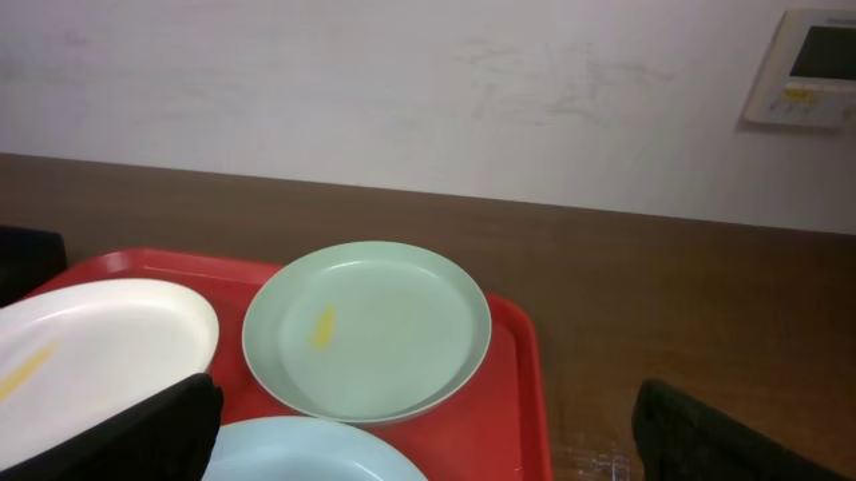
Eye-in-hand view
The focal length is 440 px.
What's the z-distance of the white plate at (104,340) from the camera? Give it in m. Roughly 0.328 m
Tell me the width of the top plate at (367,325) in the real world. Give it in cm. Roughly 18.3 cm
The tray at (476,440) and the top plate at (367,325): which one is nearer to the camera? The tray
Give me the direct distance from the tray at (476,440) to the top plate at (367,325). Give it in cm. Roughly 12.6 cm
